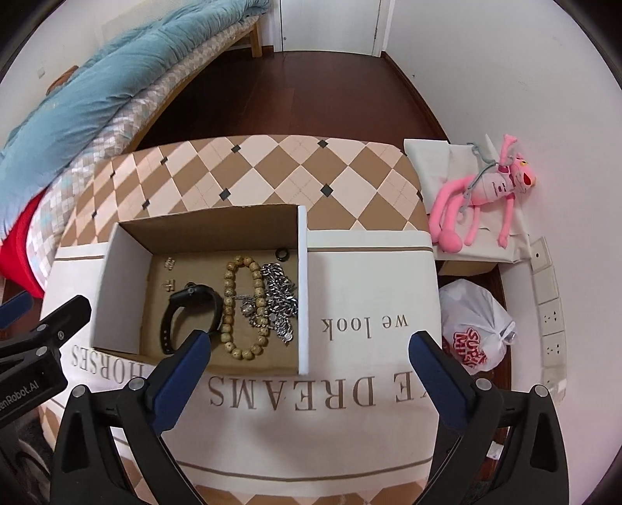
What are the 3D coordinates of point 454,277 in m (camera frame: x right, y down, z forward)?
(0.473, 0.042, 0.681)

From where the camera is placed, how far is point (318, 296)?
0.225 meters

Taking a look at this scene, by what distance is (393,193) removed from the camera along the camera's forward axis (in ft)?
0.898

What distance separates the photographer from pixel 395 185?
279 millimetres

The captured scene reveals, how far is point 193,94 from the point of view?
3.898 feet

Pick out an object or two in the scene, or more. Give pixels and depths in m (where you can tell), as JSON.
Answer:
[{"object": "tangled silver chain", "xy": [280, 299]}, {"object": "open cardboard box", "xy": [117, 249], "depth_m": 0.172}, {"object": "black watch", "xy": [189, 293], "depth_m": 0.188}, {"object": "tabletop", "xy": [369, 272], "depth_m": 0.234}, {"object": "dark ring", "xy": [281, 255]}, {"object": "wooden bead bracelet", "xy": [243, 307]}]

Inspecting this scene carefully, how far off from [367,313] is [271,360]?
9.9 cm

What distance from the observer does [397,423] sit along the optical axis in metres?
0.177

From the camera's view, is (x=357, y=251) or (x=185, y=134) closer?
(x=357, y=251)

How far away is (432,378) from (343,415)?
135 millimetres

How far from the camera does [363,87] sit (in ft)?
3.928

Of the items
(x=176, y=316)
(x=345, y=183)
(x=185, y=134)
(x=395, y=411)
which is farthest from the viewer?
(x=185, y=134)

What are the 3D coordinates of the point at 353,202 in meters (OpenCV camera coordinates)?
(0.051, -0.071, 0.267)

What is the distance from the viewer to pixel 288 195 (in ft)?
0.883

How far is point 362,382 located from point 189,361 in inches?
6.33

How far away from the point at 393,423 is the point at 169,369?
199 millimetres

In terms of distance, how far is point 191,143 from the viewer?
1.025 ft

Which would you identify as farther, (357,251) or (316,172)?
(316,172)
